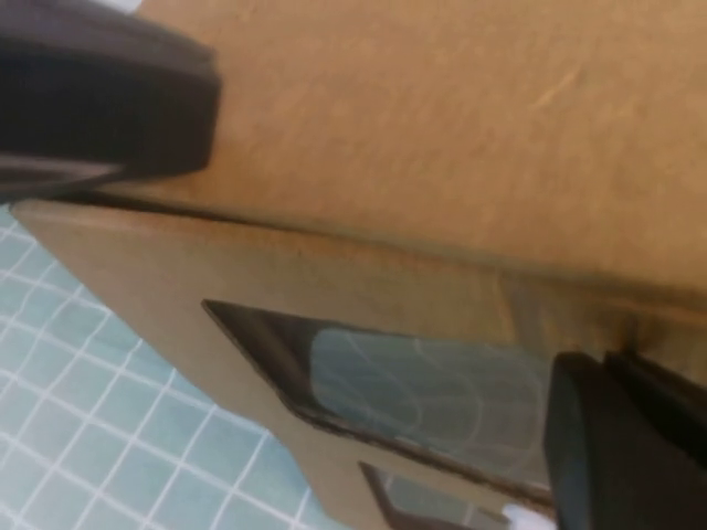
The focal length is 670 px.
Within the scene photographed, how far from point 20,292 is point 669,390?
0.633 m

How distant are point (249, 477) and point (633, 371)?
0.369 meters

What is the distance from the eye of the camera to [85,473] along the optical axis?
1.565ft

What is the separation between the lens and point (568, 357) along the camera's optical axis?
11.1 cm

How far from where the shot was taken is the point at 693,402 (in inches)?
3.54

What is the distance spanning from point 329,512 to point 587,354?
30.1 cm

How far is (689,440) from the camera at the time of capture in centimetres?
7.7

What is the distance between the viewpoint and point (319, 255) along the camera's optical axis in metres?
0.124

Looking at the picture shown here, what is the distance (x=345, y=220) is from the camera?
12.0 cm

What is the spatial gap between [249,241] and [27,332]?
1.730ft

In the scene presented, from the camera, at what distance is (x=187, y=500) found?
43.8cm

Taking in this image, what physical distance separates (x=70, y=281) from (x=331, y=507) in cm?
36.8

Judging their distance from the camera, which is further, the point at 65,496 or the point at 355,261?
the point at 65,496

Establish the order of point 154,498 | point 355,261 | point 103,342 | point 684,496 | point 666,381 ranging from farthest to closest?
point 103,342 → point 154,498 → point 355,261 → point 666,381 → point 684,496

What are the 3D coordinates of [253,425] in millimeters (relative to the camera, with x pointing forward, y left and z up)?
(457, 62, -105)

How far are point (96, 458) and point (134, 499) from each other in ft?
0.168

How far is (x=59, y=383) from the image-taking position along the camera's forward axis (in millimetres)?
538

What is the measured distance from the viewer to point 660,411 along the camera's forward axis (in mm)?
91

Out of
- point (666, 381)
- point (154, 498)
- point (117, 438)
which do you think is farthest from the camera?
point (117, 438)

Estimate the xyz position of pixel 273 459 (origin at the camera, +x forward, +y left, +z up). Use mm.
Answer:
(436, 46, -123)

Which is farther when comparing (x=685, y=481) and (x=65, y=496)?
(x=65, y=496)

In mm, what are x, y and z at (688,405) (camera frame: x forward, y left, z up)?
(89, -46, -18)

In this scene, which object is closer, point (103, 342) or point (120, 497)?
point (120, 497)
